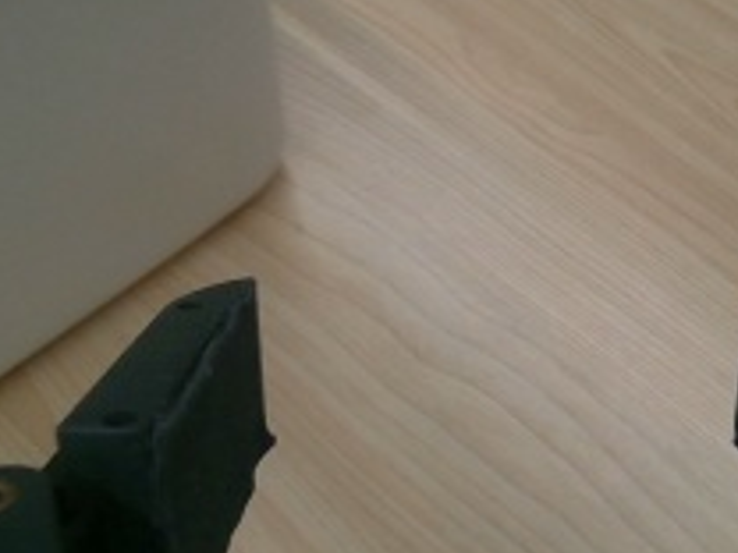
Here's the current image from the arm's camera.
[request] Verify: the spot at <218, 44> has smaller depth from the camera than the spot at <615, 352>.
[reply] Yes
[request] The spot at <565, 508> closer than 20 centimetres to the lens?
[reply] No
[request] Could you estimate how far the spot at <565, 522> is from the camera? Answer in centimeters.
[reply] 24.6 centimetres
